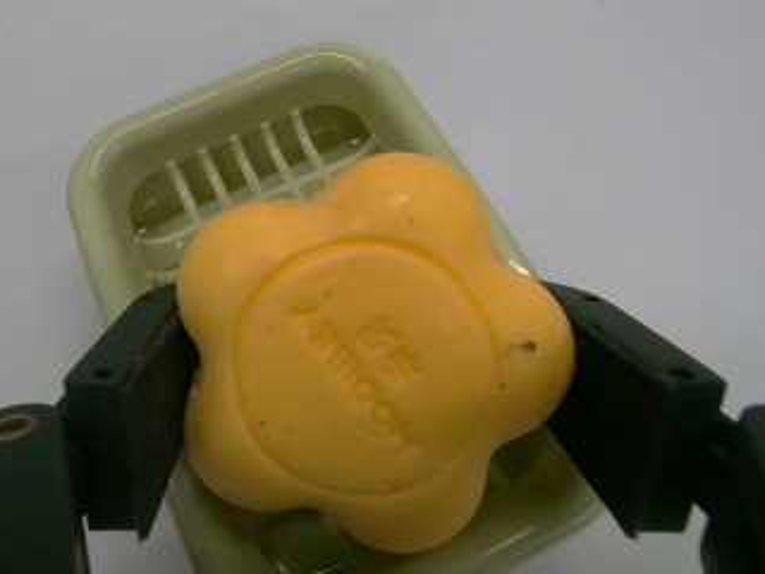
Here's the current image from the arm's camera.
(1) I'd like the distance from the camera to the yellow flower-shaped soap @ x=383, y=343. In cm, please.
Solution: about 6.9 centimeters
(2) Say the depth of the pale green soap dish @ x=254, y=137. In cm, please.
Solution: about 13.7 centimeters
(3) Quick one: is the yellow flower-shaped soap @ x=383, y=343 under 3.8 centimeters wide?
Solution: nope
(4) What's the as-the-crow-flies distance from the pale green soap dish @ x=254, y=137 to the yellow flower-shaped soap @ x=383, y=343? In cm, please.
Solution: about 8.6 centimeters
